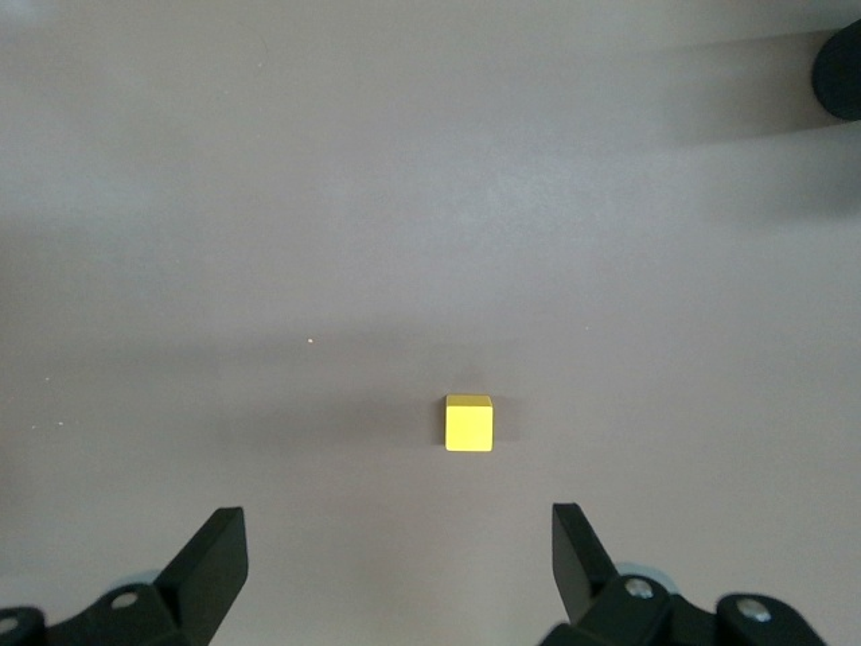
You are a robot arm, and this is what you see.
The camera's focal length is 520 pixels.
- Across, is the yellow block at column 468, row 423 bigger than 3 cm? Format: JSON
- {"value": true}
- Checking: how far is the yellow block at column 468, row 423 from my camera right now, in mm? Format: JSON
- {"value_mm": 541}
